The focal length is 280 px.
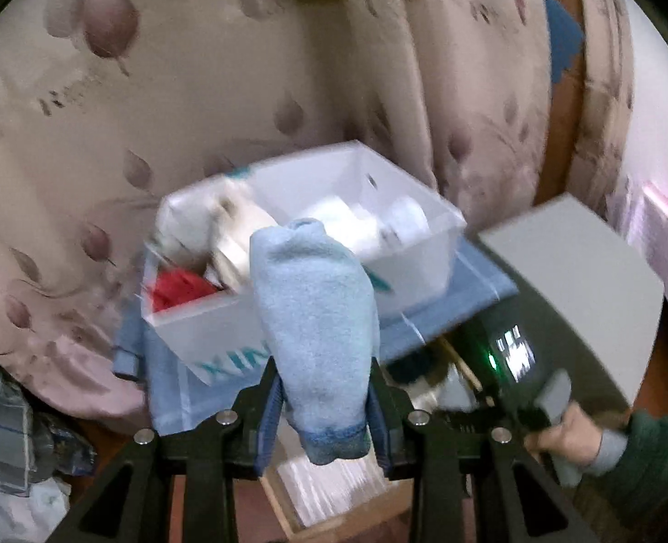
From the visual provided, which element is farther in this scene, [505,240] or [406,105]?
[505,240]

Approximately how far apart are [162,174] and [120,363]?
0.37 meters

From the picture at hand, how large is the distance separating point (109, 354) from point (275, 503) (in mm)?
470

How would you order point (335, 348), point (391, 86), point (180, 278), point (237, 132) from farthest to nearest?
point (237, 132)
point (391, 86)
point (180, 278)
point (335, 348)

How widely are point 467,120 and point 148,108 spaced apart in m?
0.56

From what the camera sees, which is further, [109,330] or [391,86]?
[109,330]

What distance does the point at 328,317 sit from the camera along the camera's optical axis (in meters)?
0.10

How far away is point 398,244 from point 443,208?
8.3 cm

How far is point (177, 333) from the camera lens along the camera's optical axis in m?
0.19

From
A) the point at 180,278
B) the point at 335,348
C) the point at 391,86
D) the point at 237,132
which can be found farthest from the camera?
the point at 237,132

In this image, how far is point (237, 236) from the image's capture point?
21.9 centimetres

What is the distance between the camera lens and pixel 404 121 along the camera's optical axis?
0.38 m

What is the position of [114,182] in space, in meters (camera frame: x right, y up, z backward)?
(-0.385, 0.165, -0.367)

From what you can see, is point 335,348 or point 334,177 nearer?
point 335,348

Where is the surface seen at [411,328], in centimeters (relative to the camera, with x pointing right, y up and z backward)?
(7.9, -5.8, -27.6)

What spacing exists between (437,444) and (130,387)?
65.5 centimetres

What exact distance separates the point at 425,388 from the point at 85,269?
2.158 ft

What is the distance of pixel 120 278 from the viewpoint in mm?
444

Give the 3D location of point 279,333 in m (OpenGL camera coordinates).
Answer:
(-0.020, -0.022, -0.098)

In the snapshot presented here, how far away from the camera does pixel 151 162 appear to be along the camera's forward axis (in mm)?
388

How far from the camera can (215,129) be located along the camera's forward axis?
0.41 m

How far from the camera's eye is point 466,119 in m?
0.44

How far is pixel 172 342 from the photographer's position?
19.3 centimetres
